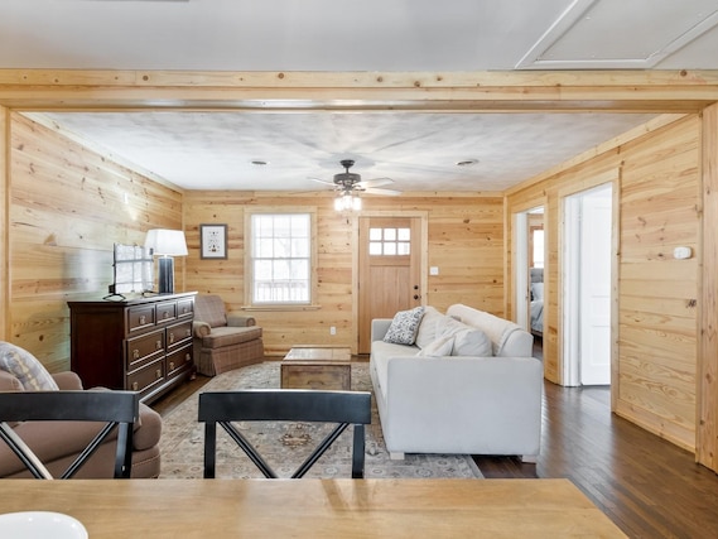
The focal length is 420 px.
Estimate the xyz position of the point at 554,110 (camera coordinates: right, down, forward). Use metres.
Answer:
(1.25, -1.02, 2.69)

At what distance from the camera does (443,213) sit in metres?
6.27

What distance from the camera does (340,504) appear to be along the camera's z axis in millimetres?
1008

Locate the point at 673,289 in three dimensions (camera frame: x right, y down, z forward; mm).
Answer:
(2362, 152, 3178)

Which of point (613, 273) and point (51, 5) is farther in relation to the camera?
point (613, 273)

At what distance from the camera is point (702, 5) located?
1.93 meters

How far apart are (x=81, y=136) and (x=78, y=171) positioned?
0.98ft

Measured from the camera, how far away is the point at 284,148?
3988mm

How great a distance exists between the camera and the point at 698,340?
8.96 ft

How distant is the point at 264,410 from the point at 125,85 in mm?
2249

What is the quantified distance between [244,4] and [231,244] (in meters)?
4.56

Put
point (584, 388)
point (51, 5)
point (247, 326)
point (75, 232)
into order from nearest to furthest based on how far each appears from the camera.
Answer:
1. point (51, 5)
2. point (75, 232)
3. point (584, 388)
4. point (247, 326)

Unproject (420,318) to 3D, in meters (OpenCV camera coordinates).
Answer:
(0.64, 0.51, 4.34)

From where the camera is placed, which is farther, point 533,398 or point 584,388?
point 584,388

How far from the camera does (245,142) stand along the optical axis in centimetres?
379

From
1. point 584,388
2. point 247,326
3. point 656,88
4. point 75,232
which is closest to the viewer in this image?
point 656,88

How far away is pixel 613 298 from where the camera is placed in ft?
12.5

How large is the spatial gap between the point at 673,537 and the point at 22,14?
13.0 ft

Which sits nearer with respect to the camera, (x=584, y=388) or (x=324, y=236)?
(x=584, y=388)

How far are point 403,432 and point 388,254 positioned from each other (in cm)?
380

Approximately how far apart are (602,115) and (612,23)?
133 centimetres

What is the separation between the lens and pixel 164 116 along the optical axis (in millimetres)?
3145

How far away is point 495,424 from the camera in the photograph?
9.06 feet
